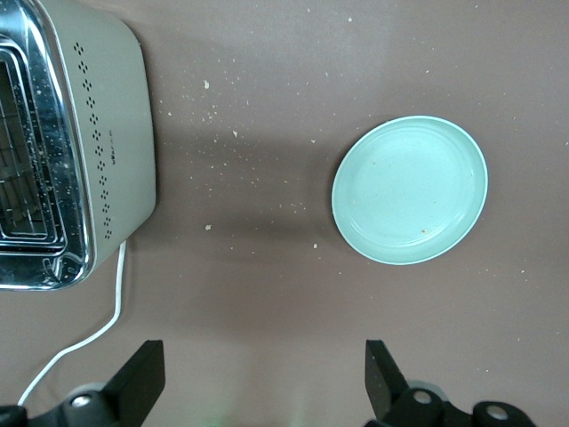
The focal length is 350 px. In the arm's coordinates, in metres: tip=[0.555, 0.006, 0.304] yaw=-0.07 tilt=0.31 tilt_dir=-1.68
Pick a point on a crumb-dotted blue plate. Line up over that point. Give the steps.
Crumb-dotted blue plate: at (410, 190)
Spot straight below the gripper: (281, 172)
Error right in the picture ≈ 0.171 m
Error up in the picture ≈ -0.027 m
Picture right, in the arm's axes = (cos(yaw), sin(yaw)) = (cos(-0.07), sin(-0.07)) = (0.998, -0.070)
Picture up, in the arm's axes = (-sin(yaw), cos(yaw)) = (0.070, 0.998)
Move = error right × picture right + error up × picture up = 0.171 × (0.998, -0.070) + (-0.027) × (0.070, 0.998) = (0.169, -0.039) m
Target = tip + move = (0.555, 0.006) + (0.169, -0.039) = (0.724, -0.033) m
Distance to move = √(0.169² + (-0.039)²) = 0.173 m
Lined up before the move (within 0.02 m)? 0.173 ≥ 0.02, so no
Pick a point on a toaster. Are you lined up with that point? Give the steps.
Toaster: at (77, 173)
Spot straight below the gripper: (281, 172)
Error right in the picture ≈ -0.155 m
Error up in the picture ≈ 0.052 m
Picture right, in the arm's axes = (cos(yaw), sin(yaw)) = (cos(-0.07), sin(-0.07)) = (0.998, -0.070)
Picture up, in the arm's axes = (-sin(yaw), cos(yaw)) = (0.070, 0.998)
Move = error right × picture right + error up × picture up = -0.155 × (0.998, -0.070) + 0.052 × (0.070, 0.998) = (-0.151, 0.063) m
Target = tip + move = (0.555, 0.006) + (-0.151, 0.063) = (0.404, 0.069) m
Distance to move = √((-0.151)² + 0.063²) = 0.164 m
Lined up (within 0.02 m)? 0.164 ≥ 0.02, so no
